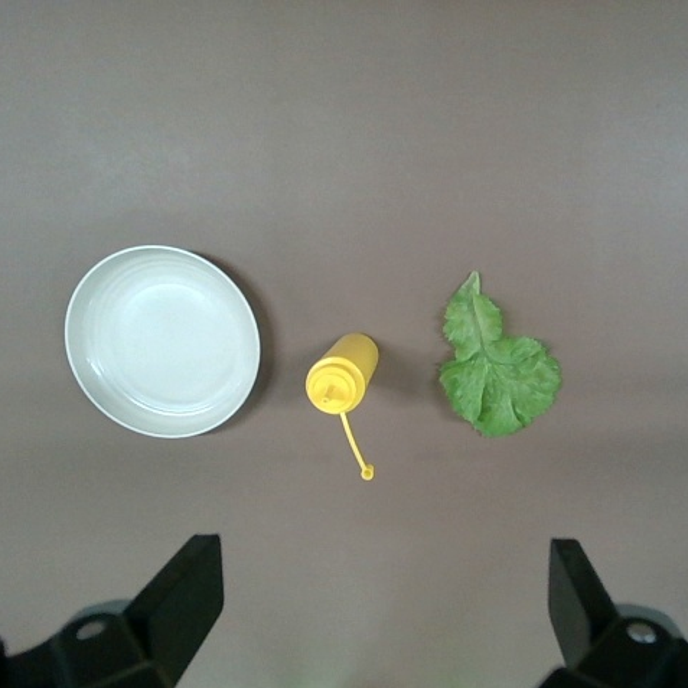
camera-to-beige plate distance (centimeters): 58.0
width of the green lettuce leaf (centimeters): 9.3
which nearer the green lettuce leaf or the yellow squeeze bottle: yellow squeeze bottle
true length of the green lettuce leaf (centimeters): 14.4
